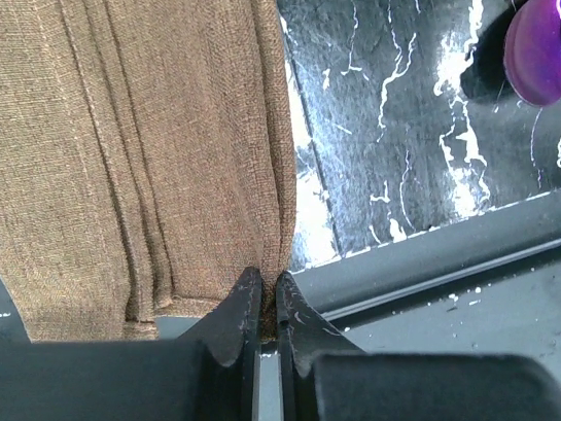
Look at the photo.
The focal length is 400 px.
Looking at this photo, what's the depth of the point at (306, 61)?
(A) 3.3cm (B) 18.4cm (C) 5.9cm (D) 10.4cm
B

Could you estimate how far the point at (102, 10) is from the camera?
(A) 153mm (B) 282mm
A

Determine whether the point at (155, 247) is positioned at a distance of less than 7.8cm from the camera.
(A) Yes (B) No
B

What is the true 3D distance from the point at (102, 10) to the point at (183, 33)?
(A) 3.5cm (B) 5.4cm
A

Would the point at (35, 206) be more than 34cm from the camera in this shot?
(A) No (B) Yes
A

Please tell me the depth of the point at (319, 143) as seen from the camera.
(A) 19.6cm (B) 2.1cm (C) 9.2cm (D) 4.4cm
A

